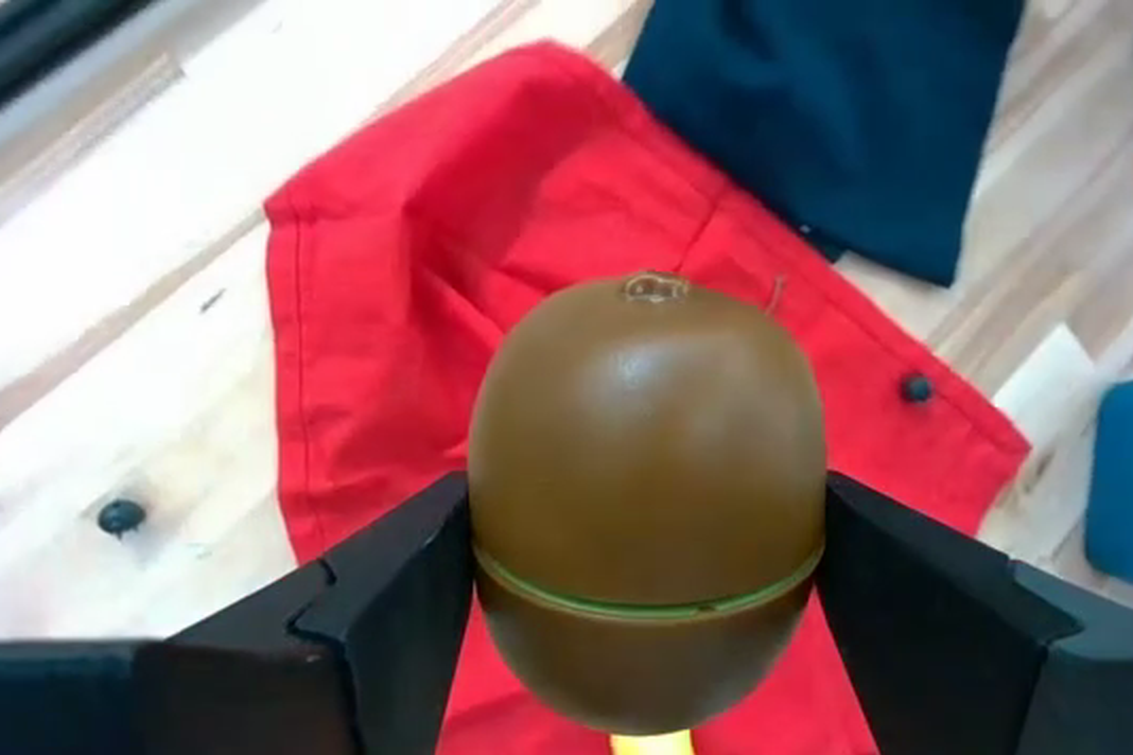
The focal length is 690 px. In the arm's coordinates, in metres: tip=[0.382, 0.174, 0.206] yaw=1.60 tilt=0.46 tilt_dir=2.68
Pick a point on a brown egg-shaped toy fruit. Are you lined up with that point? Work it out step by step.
Brown egg-shaped toy fruit: pixel (648, 478)
Spot straight below the gripper: (655, 507)
Error right in the picture: about -0.010 m
Error up in the picture: about 0.007 m
Picture right, in the arm's axes = (cos(yaw), sin(yaw)) = (cos(1.60), sin(1.60)) = (-0.029, 1.000)
Picture up, in the arm's axes = (-sin(yaw), cos(yaw)) = (-1.000, -0.029)
Move = error right * picture right + error up * picture up = -0.010 * (-0.029, 1.000) + 0.007 * (-1.000, -0.029) = (-0.007, -0.010) m
New position = tip + move = (0.382, 0.174) + (-0.007, -0.010) = (0.375, 0.164) m
Length of the move = sqrt((-0.007)^2 + (-0.010)^2) = 0.012 m
Lined up (within 0.02 m)? 0.012 < 0.02, so yes
